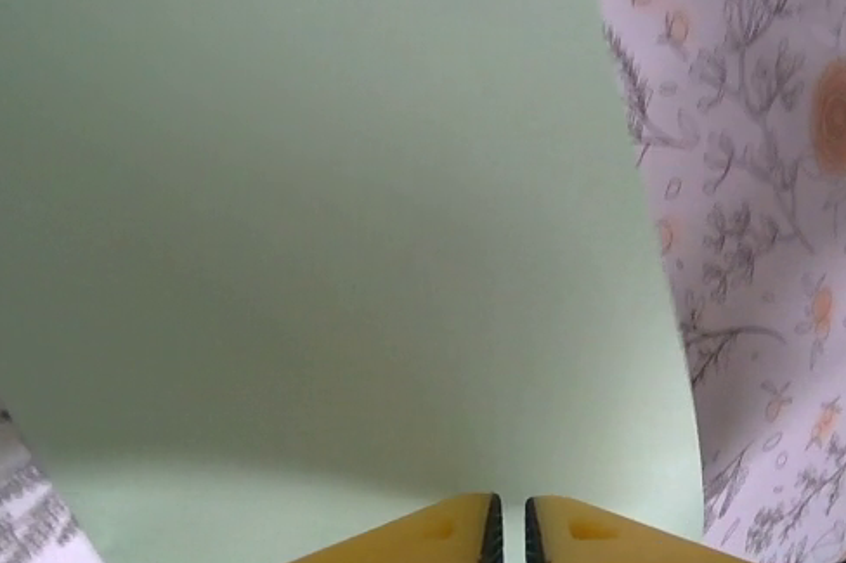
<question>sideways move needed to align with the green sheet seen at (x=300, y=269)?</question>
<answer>3.9 cm left or so.</answer>
